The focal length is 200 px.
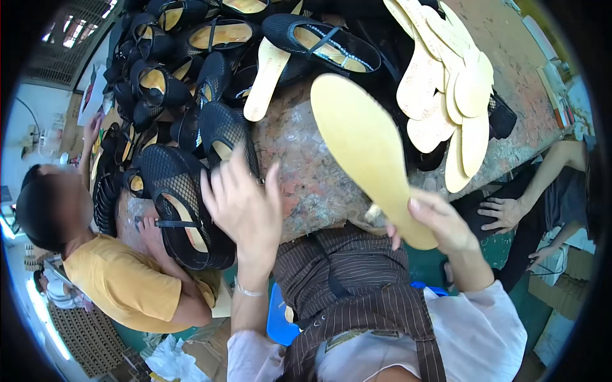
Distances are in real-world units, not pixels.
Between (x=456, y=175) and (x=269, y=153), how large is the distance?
14.42 inches

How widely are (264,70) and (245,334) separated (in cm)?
49.7

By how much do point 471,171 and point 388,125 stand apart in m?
0.189

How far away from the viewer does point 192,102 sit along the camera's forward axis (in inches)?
14.53

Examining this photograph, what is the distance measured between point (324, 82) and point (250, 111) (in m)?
0.238

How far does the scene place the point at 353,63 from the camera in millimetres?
299

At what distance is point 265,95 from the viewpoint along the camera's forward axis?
34.6 cm

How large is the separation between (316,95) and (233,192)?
13.8cm

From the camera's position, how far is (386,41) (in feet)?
0.790

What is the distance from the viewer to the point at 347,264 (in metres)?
0.411

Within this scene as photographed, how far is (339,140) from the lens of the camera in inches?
7.57

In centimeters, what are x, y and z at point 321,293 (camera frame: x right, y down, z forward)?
(4.2, 21.7, 38.8)

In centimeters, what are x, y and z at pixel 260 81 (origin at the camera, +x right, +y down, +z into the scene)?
(-8.2, -22.4, 34.2)

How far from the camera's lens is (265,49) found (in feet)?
1.070

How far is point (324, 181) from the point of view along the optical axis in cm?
40.3

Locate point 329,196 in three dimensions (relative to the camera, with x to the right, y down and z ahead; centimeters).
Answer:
(5.6, 0.7, 40.1)

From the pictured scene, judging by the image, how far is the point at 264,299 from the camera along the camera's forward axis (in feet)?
0.905

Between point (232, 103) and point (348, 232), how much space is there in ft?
1.324
